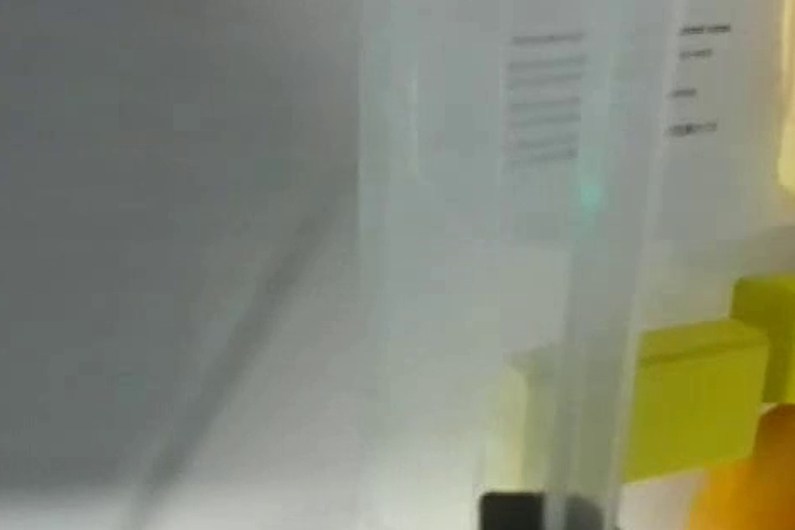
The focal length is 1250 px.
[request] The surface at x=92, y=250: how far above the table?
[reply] 0.0 centimetres.
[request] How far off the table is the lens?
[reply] 28.9 centimetres.
